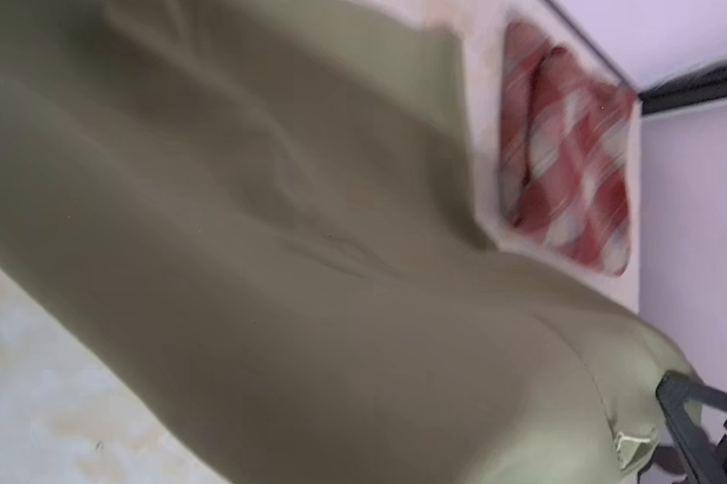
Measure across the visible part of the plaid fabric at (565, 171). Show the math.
Physical size ≈ 20.5 cm
Opposite edges: (563, 255), (569, 51)
Apparent size = sqrt((569 - 563)^2 + (255 - 51)^2) = 204 px
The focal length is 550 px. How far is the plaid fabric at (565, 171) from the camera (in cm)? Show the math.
Depth = focal length * physical size / apparent size = 550 * 20.5 / 204 = 55.3 cm
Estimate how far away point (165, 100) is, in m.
0.301
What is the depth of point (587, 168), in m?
0.624
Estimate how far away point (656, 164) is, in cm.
90.2
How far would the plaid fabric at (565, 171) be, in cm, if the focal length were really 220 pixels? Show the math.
Depth = focal length * physical size / apparent size = 220 * 20.5 / 204 = 22.1 cm
